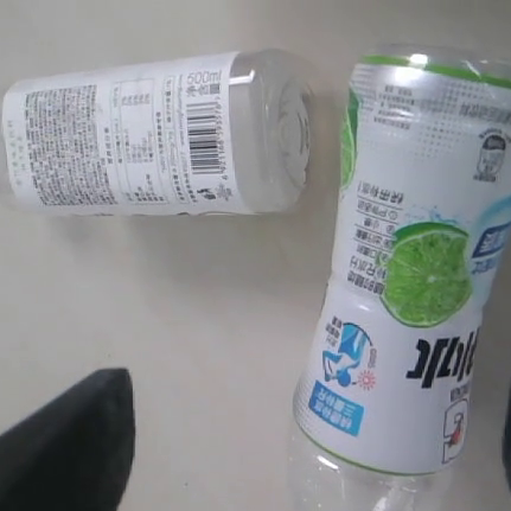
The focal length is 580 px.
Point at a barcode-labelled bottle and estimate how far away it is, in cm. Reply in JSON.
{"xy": [192, 135], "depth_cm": 21.2}
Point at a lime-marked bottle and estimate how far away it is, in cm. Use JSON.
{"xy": [442, 133], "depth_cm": 17.5}
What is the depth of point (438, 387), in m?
0.20
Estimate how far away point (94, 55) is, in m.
0.30
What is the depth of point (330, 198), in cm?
26.6
